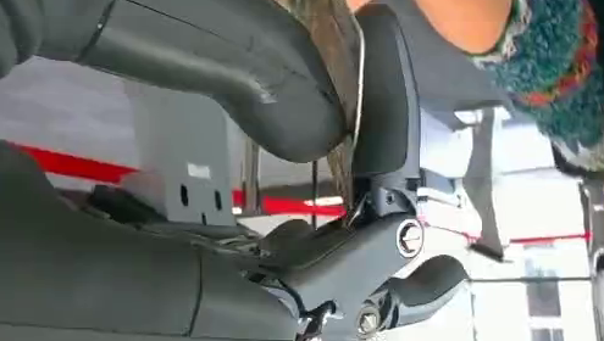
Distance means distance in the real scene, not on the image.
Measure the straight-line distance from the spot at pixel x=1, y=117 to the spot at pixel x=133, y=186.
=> 2.86 metres
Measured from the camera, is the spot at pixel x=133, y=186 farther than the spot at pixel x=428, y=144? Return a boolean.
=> false
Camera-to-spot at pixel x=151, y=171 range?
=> 1.24 metres
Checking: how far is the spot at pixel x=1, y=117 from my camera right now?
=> 3.62 metres
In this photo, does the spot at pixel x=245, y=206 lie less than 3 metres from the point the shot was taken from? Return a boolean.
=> true
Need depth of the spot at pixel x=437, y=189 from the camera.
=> 5.61 metres
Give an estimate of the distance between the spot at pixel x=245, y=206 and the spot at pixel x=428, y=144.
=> 3.07 metres
